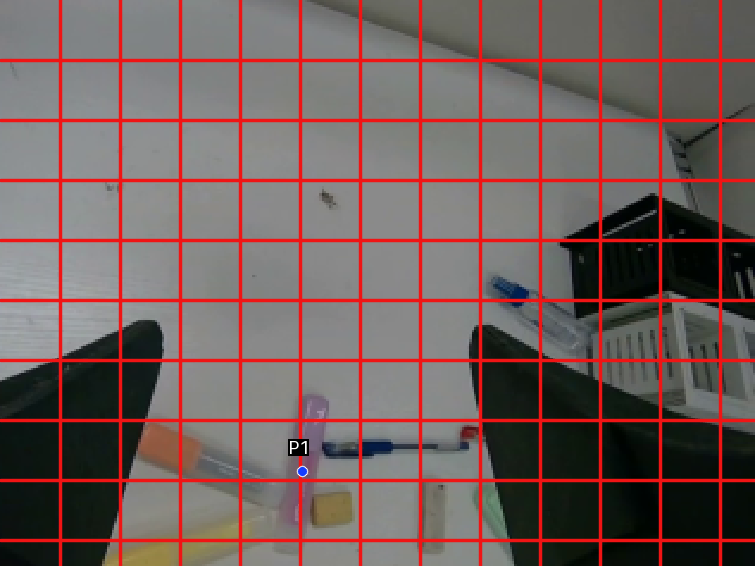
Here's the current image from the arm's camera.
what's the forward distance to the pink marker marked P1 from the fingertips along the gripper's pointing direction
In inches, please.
approx. 2.1 inches
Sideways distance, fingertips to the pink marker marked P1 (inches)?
left: 0.7 inches
